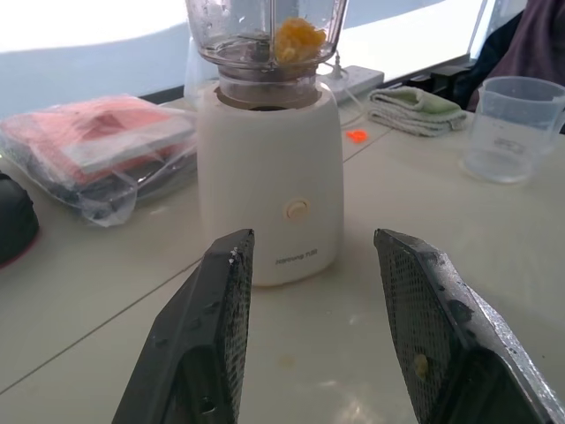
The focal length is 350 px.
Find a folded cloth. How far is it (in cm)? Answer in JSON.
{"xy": [415, 110], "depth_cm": 56.1}
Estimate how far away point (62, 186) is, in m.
0.372
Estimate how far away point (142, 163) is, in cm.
39.2
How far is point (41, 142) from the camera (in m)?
0.413
